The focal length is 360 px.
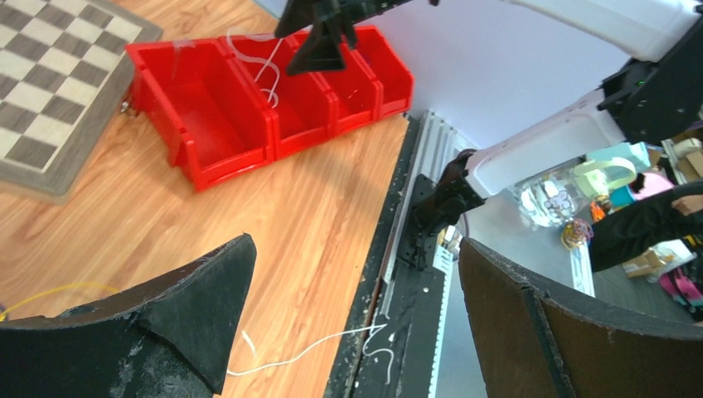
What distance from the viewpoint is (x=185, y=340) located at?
90mm

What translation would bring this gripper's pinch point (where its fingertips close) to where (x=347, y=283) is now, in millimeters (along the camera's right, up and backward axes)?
(-14, -102, -375)

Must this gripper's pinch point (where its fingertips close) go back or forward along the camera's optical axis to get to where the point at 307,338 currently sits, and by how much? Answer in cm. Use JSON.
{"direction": "forward", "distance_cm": 30.6}

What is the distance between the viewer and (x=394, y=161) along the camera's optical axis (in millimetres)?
700

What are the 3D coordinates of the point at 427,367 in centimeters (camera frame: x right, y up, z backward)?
(10.2, -24.3, -52.6)

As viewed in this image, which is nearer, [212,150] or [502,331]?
[502,331]

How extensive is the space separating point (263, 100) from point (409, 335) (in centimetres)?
39.5

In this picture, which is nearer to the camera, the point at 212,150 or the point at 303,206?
the point at 212,150

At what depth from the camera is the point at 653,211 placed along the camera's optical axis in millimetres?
2055

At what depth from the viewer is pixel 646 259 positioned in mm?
2998

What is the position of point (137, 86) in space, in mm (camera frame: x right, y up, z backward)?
(-265, 139, -425)

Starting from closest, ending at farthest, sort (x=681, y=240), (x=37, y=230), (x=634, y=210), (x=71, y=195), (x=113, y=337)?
(x=113, y=337)
(x=37, y=230)
(x=71, y=195)
(x=634, y=210)
(x=681, y=240)

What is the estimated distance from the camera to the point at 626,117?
0.376m

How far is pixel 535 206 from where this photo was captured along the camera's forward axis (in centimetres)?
87.0

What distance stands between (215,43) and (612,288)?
3222 mm

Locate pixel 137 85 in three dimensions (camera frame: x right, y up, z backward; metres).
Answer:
(-0.264, 0.139, -0.424)

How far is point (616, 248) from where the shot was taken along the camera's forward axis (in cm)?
219.6

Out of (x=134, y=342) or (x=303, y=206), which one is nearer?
(x=134, y=342)

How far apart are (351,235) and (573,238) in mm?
656

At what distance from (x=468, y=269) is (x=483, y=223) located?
668 millimetres

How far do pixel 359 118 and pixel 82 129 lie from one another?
394 millimetres

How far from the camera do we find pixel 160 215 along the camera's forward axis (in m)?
0.424

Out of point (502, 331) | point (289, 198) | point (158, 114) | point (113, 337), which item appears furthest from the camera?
point (289, 198)

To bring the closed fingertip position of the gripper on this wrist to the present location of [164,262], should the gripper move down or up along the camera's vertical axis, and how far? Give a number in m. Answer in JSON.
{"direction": "down", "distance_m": 0.051}

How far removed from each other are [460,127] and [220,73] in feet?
1.873

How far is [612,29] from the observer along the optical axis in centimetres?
34.9

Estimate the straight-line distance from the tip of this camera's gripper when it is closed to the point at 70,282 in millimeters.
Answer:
352
